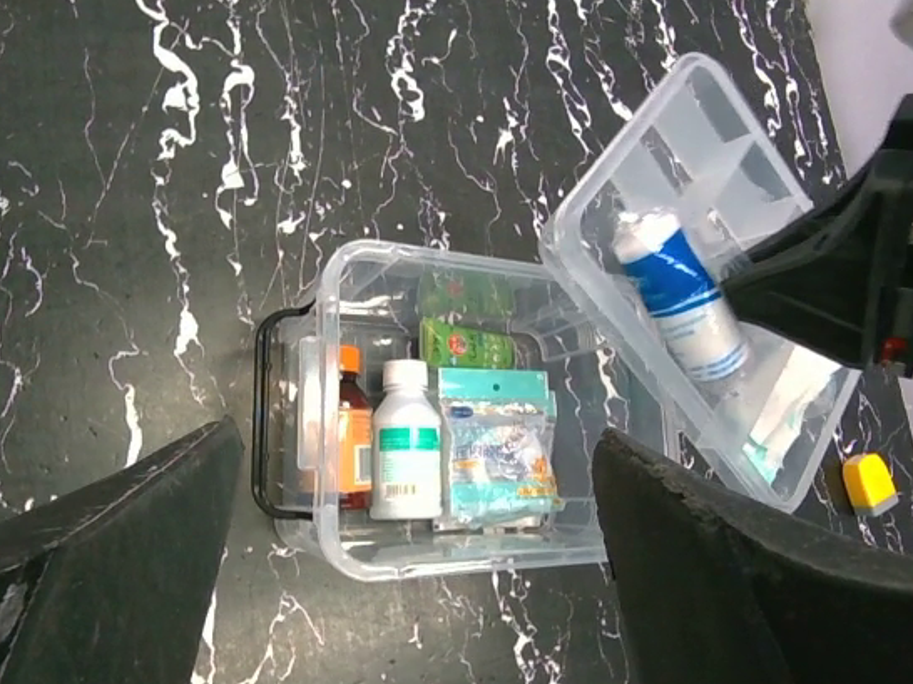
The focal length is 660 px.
Prompt: Viewing the camera frame through a mirror by mistake, on which side of the gripper would the dark handle seem to be, right or left?
Options: left | right
Response: right

Prompt: From the camera's view, which side of the gripper, left or right, is the same side the dark handle is on?
Options: left | right
Response: left

